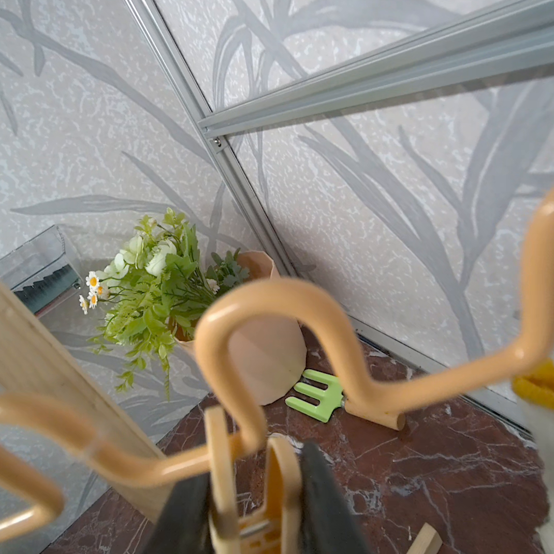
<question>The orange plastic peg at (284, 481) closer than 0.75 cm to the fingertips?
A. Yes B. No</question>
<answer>B. No</answer>
